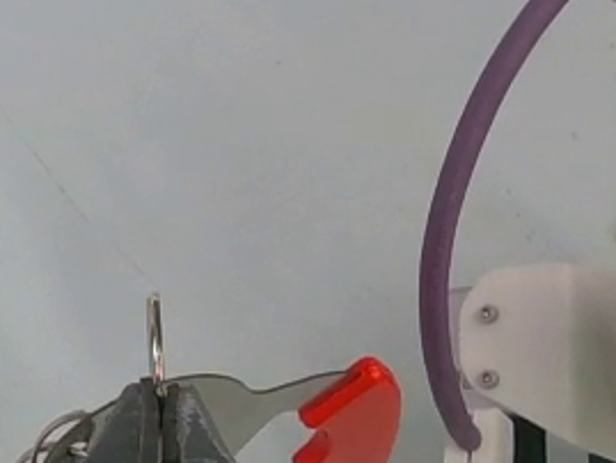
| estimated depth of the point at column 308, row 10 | 58 centimeters |
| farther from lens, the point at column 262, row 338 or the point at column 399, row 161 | the point at column 399, row 161 |
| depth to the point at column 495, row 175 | 50 centimeters |
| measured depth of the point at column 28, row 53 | 56 centimeters |
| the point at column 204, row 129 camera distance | 52 centimeters |
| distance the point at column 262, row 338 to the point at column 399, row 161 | 13 centimeters |
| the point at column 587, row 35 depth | 57 centimeters |
